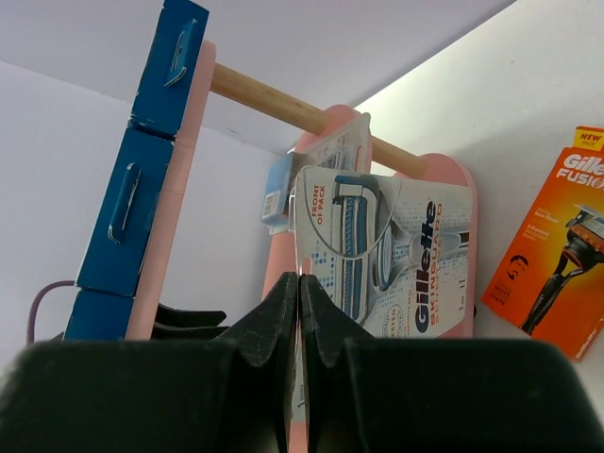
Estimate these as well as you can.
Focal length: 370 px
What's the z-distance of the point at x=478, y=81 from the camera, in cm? Approximately 50.1 centimetres
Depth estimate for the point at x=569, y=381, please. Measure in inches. Approximately 1.2 inches
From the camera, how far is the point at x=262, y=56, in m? Approximately 0.674 metres
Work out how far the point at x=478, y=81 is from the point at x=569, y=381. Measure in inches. Approximately 22.0 inches
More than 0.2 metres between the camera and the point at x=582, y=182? Yes
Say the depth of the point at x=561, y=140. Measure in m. Approximately 0.383 metres
